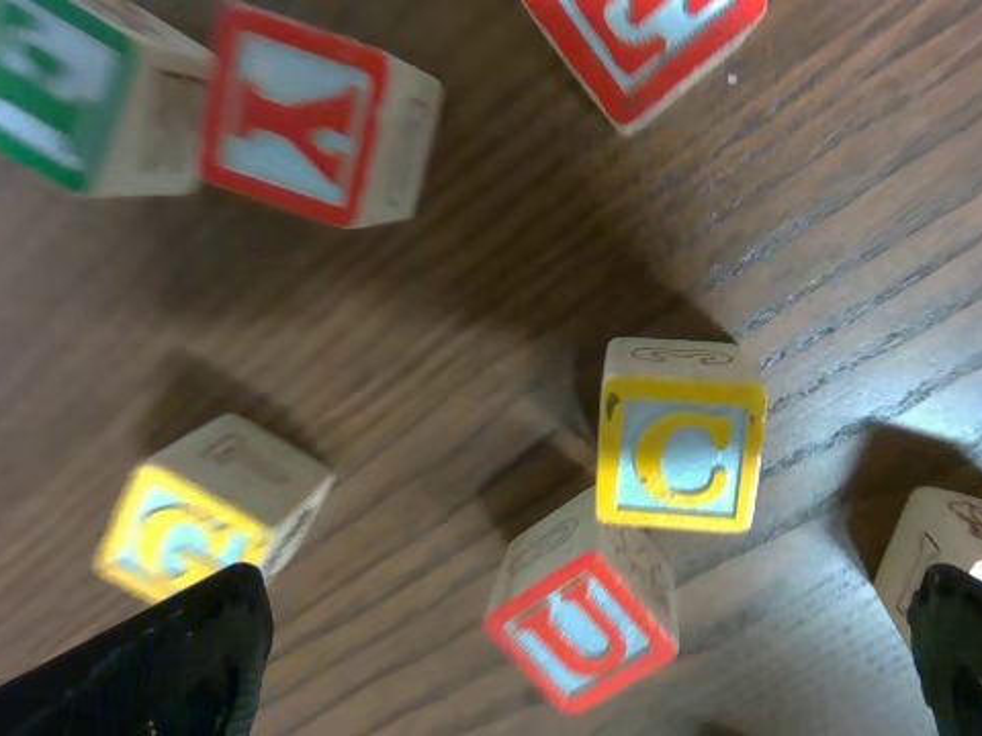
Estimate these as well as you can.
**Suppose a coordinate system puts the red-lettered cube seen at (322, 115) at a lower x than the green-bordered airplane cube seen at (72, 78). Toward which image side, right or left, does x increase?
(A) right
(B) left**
(B) left

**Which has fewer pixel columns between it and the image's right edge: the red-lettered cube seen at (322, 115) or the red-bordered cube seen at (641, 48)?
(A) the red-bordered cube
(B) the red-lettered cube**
(A) the red-bordered cube

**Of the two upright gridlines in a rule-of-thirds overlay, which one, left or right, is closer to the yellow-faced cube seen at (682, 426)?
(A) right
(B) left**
(A) right

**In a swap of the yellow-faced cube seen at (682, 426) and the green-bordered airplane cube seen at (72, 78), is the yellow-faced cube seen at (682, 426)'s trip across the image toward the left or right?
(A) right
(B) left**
(B) left

